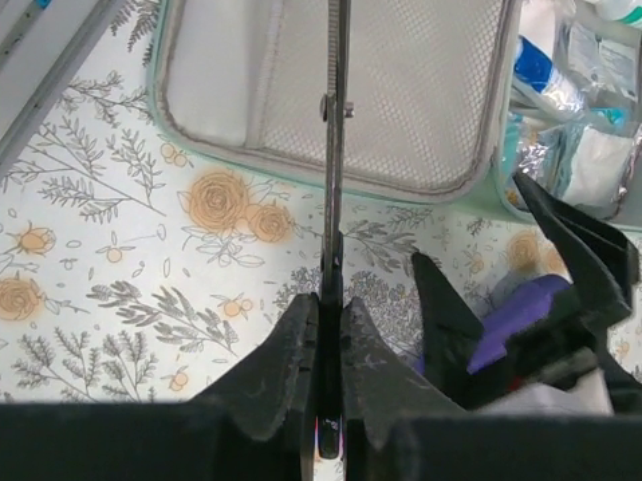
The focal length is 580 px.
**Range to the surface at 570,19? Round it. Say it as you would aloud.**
Forty-eight centimetres.

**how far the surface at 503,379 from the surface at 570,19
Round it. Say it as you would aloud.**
Thirty-two centimetres.

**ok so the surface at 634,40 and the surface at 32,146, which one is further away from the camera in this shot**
The surface at 634,40.

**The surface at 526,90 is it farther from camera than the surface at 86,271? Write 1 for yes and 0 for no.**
1

